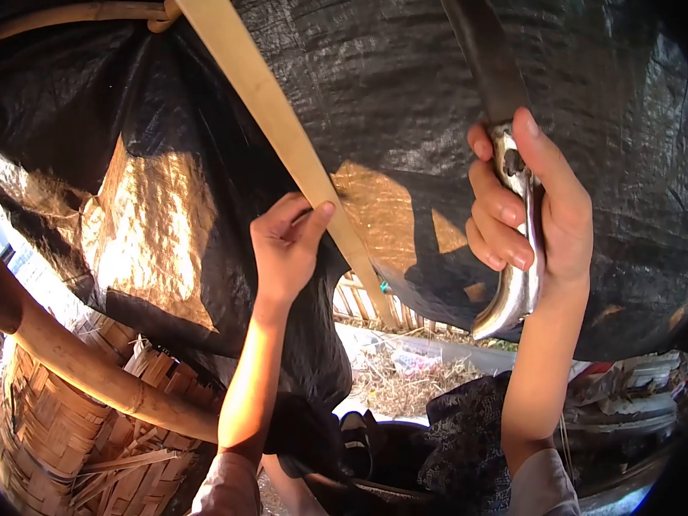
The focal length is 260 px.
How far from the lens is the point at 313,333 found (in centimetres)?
69.2

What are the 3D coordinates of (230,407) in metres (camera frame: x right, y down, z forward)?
(-0.136, 0.186, 0.266)

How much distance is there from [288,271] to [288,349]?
42.8 cm

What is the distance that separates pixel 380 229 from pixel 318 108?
32.0 cm

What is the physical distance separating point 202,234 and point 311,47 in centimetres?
39.7

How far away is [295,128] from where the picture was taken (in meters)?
0.180

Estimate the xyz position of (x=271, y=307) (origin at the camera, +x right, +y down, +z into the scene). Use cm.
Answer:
(-7.2, 5.0, 25.3)

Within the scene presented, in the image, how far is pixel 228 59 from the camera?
121mm

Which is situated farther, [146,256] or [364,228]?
[364,228]

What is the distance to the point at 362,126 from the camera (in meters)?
0.451

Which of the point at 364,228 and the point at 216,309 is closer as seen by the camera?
the point at 216,309

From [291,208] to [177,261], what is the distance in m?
0.348

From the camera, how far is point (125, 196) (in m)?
0.384

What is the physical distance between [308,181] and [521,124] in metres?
0.182

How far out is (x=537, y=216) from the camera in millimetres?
111

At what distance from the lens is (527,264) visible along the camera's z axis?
10.7cm

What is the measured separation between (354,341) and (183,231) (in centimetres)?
116.3

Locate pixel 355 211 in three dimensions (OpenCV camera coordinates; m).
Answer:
(0.027, -0.109, 0.613)

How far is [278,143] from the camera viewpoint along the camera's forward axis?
7.33 inches

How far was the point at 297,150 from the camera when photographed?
0.650ft
